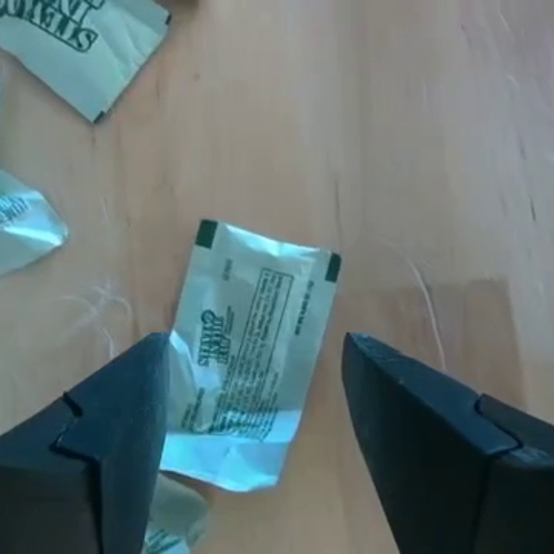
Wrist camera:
1. L/R offset to the pale green-and-white crinkly packet at (x=85, y=43) from the tips? Answer in metres. Count right as positive.
-0.044
2. remaining TCP advance to the pale green-and-white crinkly packet at (x=85, y=43)? Answer in metres.
0.041
3. quick one: wrist camera frame, up or down for the fingers to point at the pale green-and-white crinkly packet at (x=85, y=43)
up
